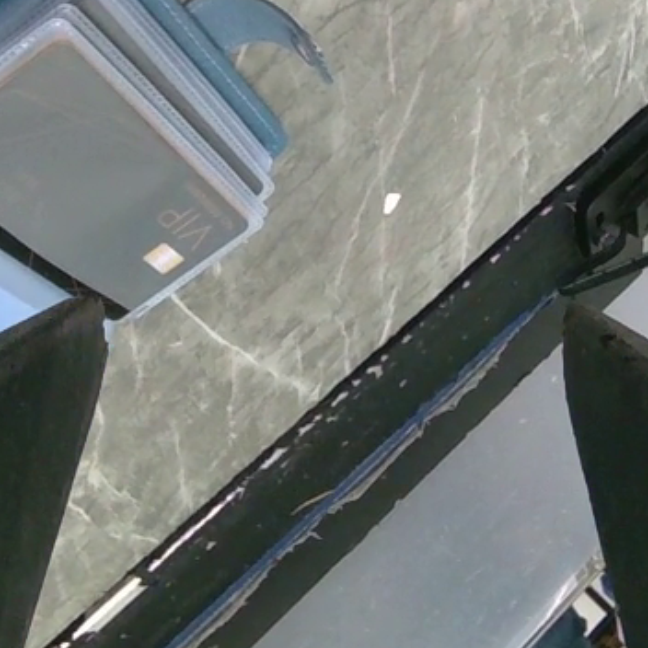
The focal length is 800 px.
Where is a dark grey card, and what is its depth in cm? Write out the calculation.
Location: (52, 153)
Opposite edges: (25, 244), (155, 121)
Apparent size = sqrt((155 - 25)^2 + (244 - 121)^2) = 179 px
True size ≈ 4.9 cm
Distance = focal length * true size / apparent size = 800 * 4.9 / 179 = 21.9 cm
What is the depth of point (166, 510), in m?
0.335
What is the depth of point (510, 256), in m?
0.409
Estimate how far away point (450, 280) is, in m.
0.385
